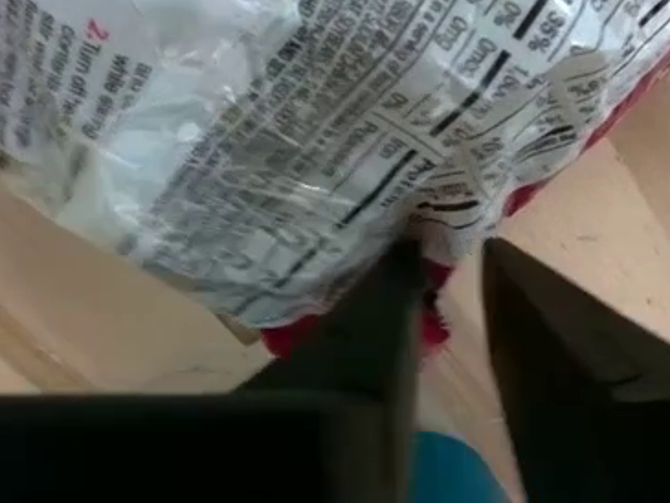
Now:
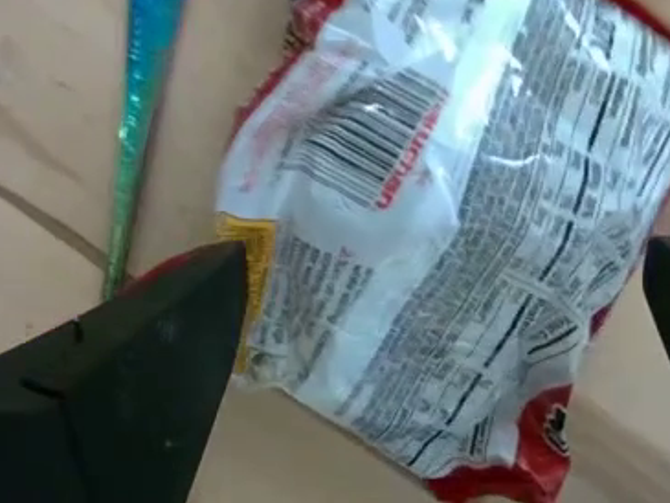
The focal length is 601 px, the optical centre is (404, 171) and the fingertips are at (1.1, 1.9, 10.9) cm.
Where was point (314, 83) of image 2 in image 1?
out of view
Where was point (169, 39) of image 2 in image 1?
out of view
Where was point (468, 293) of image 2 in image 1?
[312, 132]
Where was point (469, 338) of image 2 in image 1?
[310, 192]
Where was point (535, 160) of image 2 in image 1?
out of view
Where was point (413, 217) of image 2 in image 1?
out of view
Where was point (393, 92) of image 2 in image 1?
out of view
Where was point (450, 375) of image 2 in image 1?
[283, 232]
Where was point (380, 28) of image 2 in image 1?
out of view
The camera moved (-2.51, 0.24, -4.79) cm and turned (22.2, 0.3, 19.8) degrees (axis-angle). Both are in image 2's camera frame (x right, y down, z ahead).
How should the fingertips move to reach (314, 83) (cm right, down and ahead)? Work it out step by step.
Match in image 1: out of view, so can't triangulate
Estimated depth ≈ 11.4 cm
Right of the camera = (x − centre x) × depth / focal length = (314 − 404) × 11.4 / 601 = -1.7 cm
Down from the camera = (y − centre y) × depth / focal length = (83 − 171) × 11.4 / 601 = -1.7 cm
Offset = (right, down, depth) − fingertips = (-1.7, -1.7, 11.4) − (1.1, 1.9, 10.9) = (-2.8, -3.6, 0.5) cm
Would closing now pinch that exact spot? no
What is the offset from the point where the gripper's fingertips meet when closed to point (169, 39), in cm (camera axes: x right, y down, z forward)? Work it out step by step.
Match in image 1: out of view, so can't triangulate
Estimated depth ≈ 15.2 cm
Right of the camera = (x − centre x) × depth / focal length = (169 − 404) × 15.2 / 601 = -5.9 cm
Down from the camera = (y − centre y) × depth / focal length = (39 − 171) × 15.2 / 601 = -3.3 cm
Offset = (right, down, depth) − fingertips = (-5.9, -3.3, 15.2) − (1.1, 1.9, 10.9) = (-7.0, -5.2, 4.3) cm
Would closing now pinch that exact spot? no
